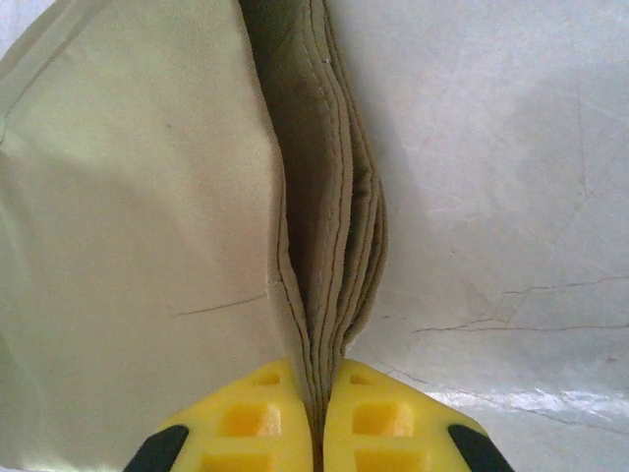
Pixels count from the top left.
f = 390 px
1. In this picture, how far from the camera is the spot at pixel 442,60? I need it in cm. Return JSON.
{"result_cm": 9.1}
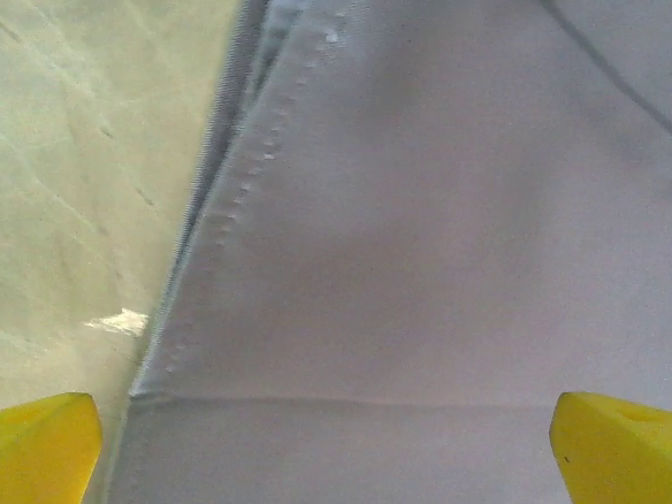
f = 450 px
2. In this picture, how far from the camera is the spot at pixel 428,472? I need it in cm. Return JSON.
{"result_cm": 17.8}
